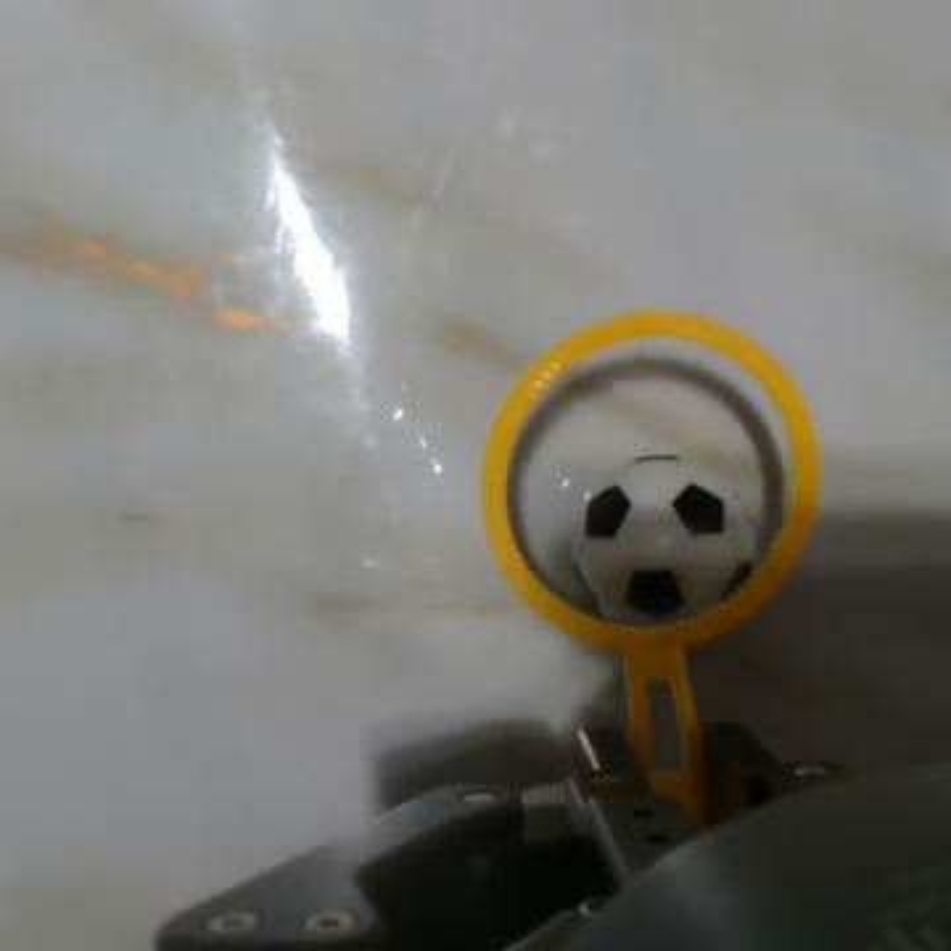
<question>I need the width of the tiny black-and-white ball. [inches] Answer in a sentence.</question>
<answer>Width-wise, the tiny black-and-white ball comes in at 1.3 in.</answer>
